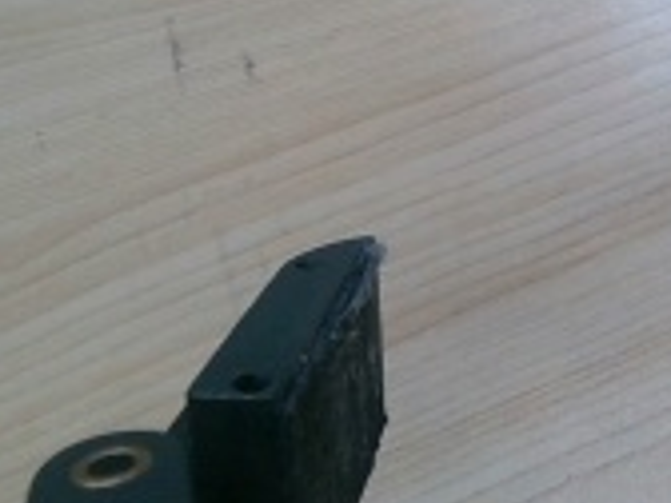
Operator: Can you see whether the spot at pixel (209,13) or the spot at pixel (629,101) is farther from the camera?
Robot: The spot at pixel (209,13).
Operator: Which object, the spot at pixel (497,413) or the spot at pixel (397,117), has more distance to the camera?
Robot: The spot at pixel (397,117).
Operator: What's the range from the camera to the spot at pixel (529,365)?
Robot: About 188 millimetres.
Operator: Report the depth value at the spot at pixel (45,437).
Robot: About 207 millimetres.
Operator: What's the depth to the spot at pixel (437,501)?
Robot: About 174 millimetres.
